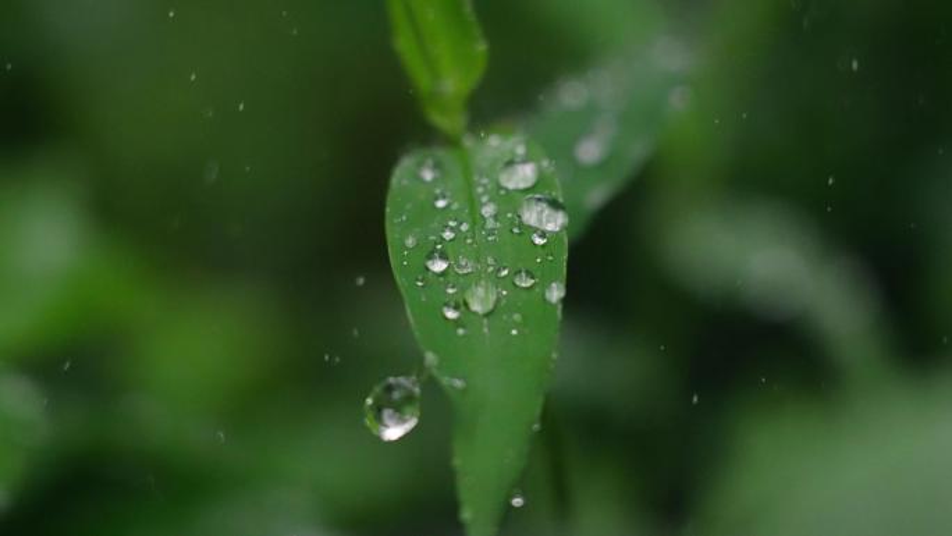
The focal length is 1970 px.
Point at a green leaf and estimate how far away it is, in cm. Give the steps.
Location: (607, 125)
Edges: (569, 237), (665, 42)
Span in pixels = √((665 - 569)² + (237 - 42)²) = 217 px
Physical span ≈ 1.8 cm
Distance = focal length × physical span / span in pixels = 1970 × 1.8 / 217 = 16.3 cm
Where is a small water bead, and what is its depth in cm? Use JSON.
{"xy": [393, 408], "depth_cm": 12.7}
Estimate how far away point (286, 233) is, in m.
0.219
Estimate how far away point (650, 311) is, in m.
0.192
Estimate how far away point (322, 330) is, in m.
0.205
